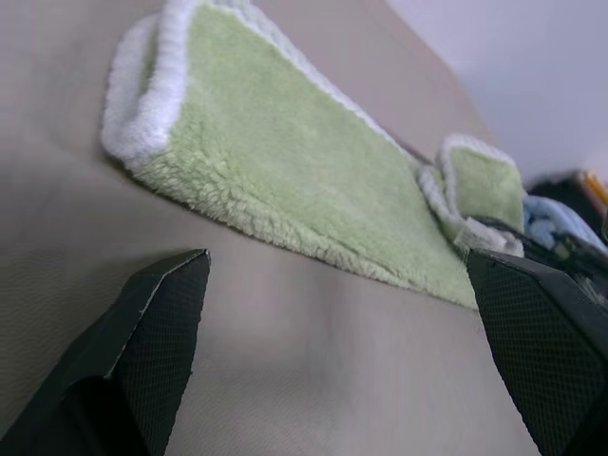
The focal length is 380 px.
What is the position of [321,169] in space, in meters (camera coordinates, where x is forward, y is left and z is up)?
(0.165, -0.008, 0.026)

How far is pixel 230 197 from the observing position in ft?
0.379

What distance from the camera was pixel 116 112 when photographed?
0.334 feet

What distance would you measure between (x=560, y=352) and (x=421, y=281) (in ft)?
0.404

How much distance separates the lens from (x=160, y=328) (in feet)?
0.230

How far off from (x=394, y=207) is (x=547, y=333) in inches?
5.56

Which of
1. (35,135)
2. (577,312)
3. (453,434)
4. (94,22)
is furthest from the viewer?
(453,434)

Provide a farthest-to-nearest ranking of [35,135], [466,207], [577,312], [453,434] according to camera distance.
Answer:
[466,207] > [453,434] > [35,135] > [577,312]

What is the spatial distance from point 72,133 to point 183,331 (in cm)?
5.8

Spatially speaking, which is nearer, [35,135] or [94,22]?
[35,135]

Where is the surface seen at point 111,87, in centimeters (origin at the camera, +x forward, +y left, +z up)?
(10.6, 5.5, 4.1)

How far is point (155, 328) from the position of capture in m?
0.068

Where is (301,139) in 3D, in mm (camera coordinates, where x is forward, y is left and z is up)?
(165, 1, 40)

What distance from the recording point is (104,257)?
3.42 inches

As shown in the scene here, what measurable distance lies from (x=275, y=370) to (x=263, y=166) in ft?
0.224

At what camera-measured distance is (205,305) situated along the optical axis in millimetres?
99

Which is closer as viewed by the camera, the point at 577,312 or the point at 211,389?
the point at 577,312

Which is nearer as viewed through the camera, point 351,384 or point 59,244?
point 59,244

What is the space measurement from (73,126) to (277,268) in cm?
7.0

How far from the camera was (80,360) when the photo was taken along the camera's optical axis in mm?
57

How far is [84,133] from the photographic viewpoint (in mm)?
96

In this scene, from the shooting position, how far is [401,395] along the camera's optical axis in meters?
0.138
